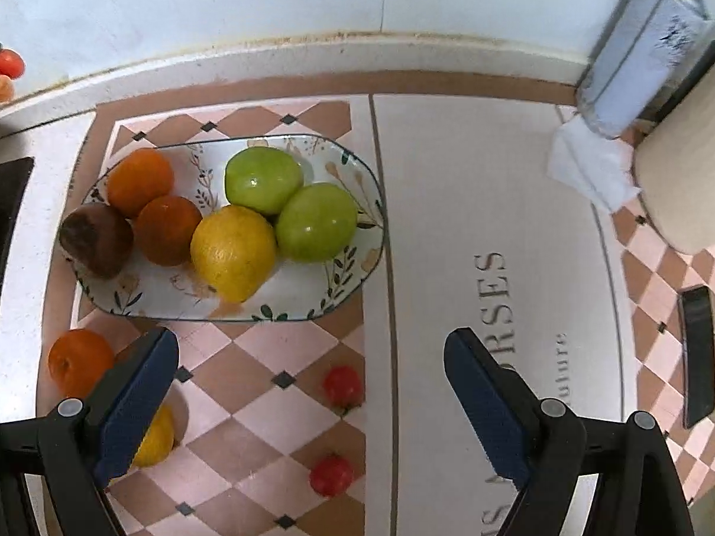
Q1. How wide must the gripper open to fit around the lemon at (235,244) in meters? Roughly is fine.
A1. 0.06m

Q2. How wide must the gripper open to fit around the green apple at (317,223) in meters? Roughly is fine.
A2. 0.06m

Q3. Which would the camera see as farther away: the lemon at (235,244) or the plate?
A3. the plate

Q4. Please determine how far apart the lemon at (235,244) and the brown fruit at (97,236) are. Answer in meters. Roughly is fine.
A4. 0.11m

